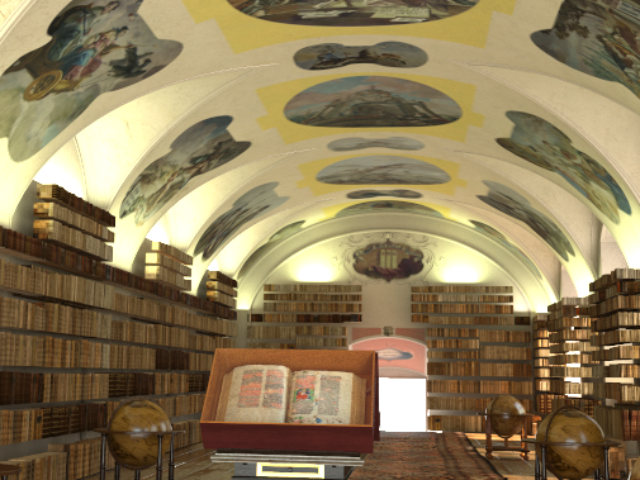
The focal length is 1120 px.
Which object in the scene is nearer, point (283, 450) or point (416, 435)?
point (283, 450)

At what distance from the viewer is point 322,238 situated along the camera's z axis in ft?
131

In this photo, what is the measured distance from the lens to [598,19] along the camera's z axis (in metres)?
15.4

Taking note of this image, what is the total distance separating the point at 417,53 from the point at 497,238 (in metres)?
19.7

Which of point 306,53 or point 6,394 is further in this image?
point 306,53

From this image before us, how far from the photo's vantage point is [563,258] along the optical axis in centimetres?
3234

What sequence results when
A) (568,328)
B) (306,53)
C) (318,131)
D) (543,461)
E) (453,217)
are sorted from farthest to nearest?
(453,217) > (568,328) > (318,131) > (306,53) > (543,461)

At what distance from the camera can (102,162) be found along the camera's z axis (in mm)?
22104

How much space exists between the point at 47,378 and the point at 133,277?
5.76 metres

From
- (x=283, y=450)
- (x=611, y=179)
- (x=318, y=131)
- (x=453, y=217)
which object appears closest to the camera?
(x=283, y=450)

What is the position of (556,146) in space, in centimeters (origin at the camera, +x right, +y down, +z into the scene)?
(478, -191, 2296)

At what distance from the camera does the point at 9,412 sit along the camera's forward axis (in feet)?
53.9

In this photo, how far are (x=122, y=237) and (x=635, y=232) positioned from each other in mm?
10694

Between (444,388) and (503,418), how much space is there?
40.8 feet

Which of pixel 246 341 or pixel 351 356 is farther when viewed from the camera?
pixel 246 341

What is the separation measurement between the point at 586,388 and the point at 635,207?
8.07 metres

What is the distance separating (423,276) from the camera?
3935cm

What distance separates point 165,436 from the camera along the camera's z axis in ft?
50.9

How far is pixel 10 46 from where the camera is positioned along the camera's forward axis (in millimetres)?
14533

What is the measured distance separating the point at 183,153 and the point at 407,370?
2017 centimetres

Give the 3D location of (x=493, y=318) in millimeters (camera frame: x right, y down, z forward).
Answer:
(5776, 2599, 38166)

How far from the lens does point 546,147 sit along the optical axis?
23521 mm

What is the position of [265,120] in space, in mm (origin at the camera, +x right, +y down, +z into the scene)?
(-1178, -2572, 24116)
